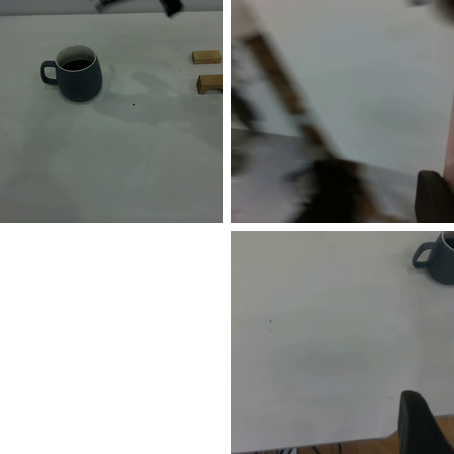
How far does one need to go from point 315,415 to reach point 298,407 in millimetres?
32

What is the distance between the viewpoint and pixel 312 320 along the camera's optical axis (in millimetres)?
544

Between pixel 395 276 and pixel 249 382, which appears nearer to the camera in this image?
pixel 249 382

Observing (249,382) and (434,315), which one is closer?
(249,382)

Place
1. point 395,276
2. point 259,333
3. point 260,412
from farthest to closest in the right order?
point 395,276 → point 259,333 → point 260,412

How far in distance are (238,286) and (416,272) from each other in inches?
14.32

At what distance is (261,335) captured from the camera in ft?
1.743

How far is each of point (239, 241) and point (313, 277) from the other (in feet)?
0.642

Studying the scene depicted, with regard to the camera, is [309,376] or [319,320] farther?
[319,320]

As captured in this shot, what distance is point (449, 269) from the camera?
1.774ft

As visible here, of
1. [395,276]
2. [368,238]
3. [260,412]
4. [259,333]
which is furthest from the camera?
[368,238]

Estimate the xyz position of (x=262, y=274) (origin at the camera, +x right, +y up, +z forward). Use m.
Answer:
(-0.165, 0.140, 0.593)

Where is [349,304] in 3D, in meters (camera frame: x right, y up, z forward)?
(0.013, 0.074, 0.559)

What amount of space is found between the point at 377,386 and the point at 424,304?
0.635 feet

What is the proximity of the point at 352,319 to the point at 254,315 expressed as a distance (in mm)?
189

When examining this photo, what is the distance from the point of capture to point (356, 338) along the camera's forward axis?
1.727 feet

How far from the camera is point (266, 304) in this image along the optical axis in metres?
0.561

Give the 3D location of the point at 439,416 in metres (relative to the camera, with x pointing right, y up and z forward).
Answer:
(0.156, -0.120, 0.463)

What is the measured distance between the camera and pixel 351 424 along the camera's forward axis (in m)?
0.459

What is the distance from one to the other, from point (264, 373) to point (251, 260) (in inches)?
10.26

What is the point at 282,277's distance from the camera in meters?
0.589

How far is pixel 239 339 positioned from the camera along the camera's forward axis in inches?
20.82

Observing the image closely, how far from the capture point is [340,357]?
0.510 metres
